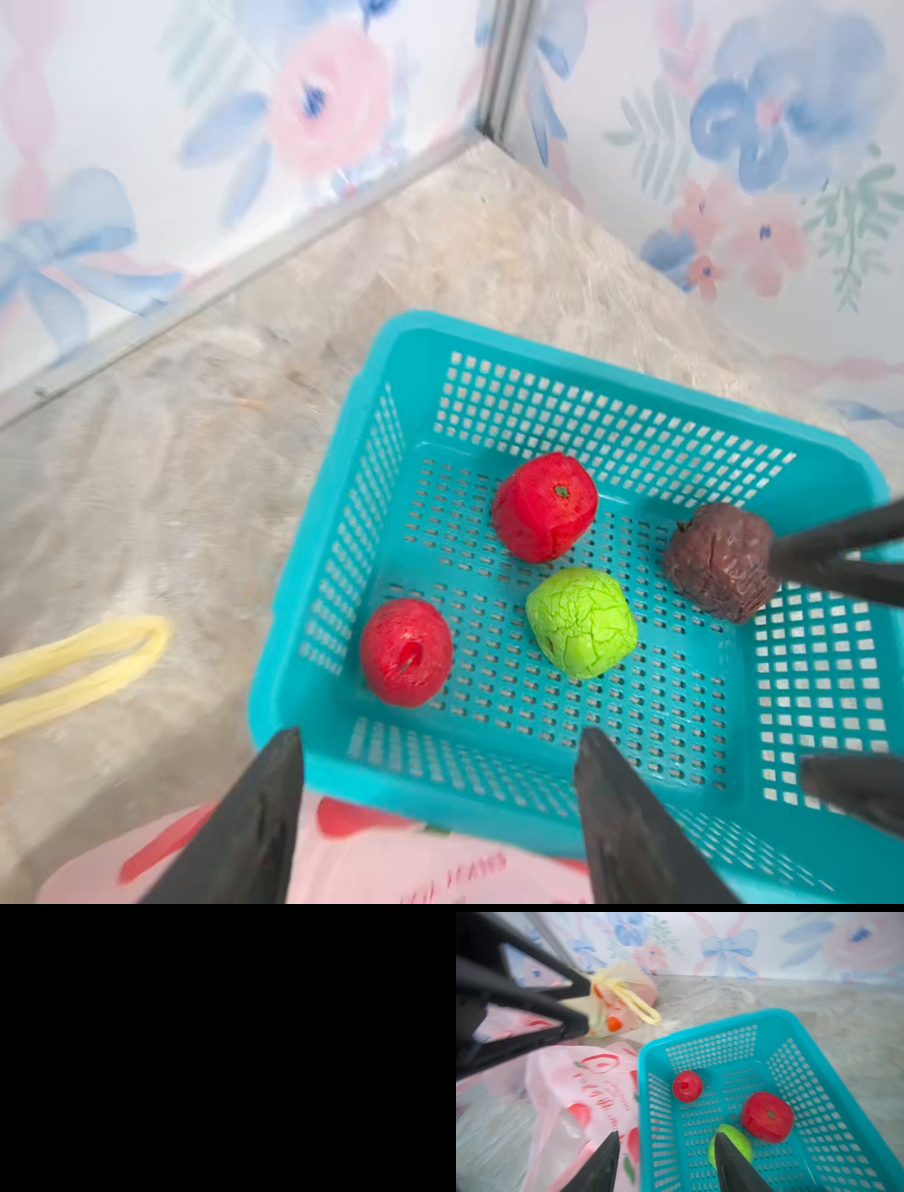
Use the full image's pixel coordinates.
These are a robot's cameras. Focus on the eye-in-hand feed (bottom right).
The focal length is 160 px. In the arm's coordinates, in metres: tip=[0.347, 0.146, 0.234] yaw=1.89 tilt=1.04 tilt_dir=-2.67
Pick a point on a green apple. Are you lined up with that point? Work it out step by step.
Green apple: pixel (739, 1141)
Where the gripper would land if lowered straight down: (702, 1151)
Gap right in the image ~ 0.060 m
Gap up in the image ~ 0.011 m
Image right, in the arm's axes = (cos(yaw), sin(yaw)) = (cos(1.89), sin(1.89)) = (-0.314, 0.949)
Image up, in the arm's axes = (-sin(yaw), cos(yaw)) = (-0.949, -0.314)
Move = gap right * image right + gap up * image up = 0.060 * (-0.314, 0.949) + 0.011 * (-0.949, -0.314) = (-0.029, 0.053) m
Target = tip + move = (0.347, 0.146) + (-0.029, 0.053) = (0.318, 0.199) m
Distance to move = sqrt((-0.029)**2 + 0.053**2) = 0.060 m
Lined up (within 0.02 m)? 0.060 >= 0.02, so no
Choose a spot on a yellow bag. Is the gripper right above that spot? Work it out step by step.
Yellow bag: pixel (623, 1001)
Where the gripper would land if lowered straight down: (702, 1151)
Gap right in the image ~ -0.152 m
Gap up in the image ~ 0.286 m
Image right, in the arm's axes = (cos(yaw), sin(yaw)) = (cos(1.89), sin(1.89)) = (-0.314, 0.949)
Image up, in the arm's axes = (-sin(yaw), cos(yaw)) = (-0.949, -0.314)
Move = gap right * image right + gap up * image up = -0.152 * (-0.314, 0.949) + 0.286 * (-0.949, -0.314) = (-0.224, -0.234) m
Target = tip + move = (0.347, 0.146) + (-0.224, -0.234) = (0.123, -0.088) m
Distance to move = sqrt((-0.224)**2 + (-0.234)**2) = 0.324 m
Lined up (within 0.02 m)? 0.324 >= 0.02, so no
